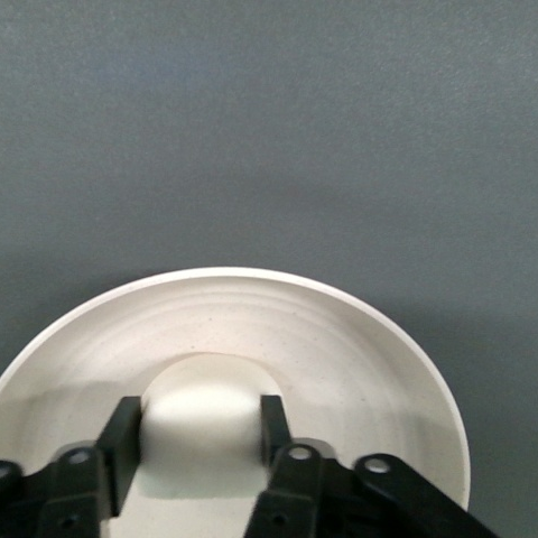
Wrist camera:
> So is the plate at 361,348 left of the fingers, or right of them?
Right
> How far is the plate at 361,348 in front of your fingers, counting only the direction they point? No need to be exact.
1 cm
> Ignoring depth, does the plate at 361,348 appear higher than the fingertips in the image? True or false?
True
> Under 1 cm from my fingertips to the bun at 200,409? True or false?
False
